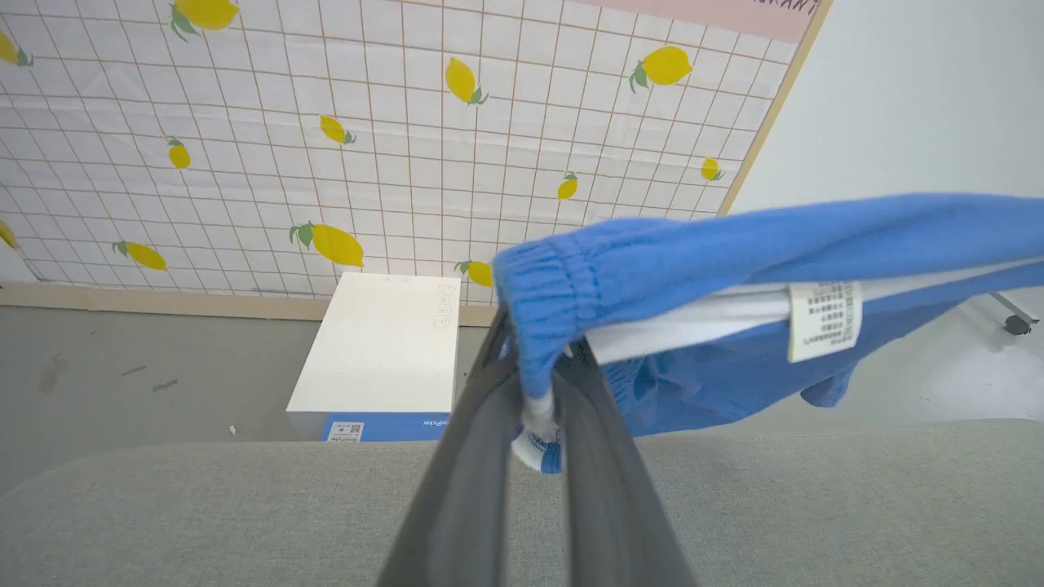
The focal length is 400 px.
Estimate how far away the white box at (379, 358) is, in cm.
60.0
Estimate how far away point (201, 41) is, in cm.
46.9
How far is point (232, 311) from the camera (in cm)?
76.3
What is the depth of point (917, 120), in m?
0.781
